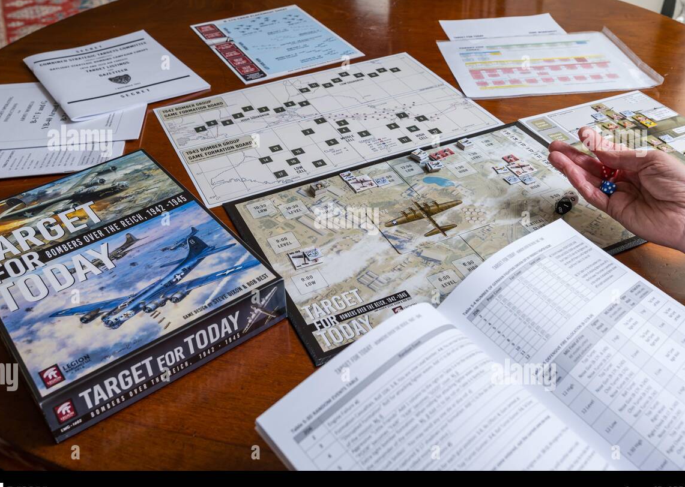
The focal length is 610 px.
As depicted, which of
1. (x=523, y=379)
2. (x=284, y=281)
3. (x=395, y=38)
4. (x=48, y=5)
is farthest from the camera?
(x=48, y=5)

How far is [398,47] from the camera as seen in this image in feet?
4.18

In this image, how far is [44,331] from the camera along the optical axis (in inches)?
24.4

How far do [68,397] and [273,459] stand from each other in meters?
0.20

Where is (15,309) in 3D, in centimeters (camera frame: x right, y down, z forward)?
(-35, 7, 64)

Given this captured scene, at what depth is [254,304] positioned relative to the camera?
26.3 inches

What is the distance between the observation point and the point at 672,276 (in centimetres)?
75

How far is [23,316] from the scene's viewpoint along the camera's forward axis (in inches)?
25.0

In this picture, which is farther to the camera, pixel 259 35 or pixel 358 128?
pixel 259 35

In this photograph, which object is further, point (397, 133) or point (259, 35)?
point (259, 35)

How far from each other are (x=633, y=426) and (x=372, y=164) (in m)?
0.53

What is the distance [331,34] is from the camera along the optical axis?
1318 millimetres

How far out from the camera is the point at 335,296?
72cm

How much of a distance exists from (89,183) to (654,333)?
73cm

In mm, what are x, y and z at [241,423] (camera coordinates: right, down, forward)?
(-100, 179, 602)

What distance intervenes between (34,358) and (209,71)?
767 millimetres

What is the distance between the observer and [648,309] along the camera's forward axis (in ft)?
2.17

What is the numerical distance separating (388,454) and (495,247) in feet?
1.17

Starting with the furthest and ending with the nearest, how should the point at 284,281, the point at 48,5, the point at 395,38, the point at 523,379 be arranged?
1. the point at 48,5
2. the point at 395,38
3. the point at 284,281
4. the point at 523,379

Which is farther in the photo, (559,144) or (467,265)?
(559,144)

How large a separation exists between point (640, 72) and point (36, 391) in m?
1.14

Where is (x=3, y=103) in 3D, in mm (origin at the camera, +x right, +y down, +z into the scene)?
(-617, -255, 1110)

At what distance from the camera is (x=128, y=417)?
1.99 feet
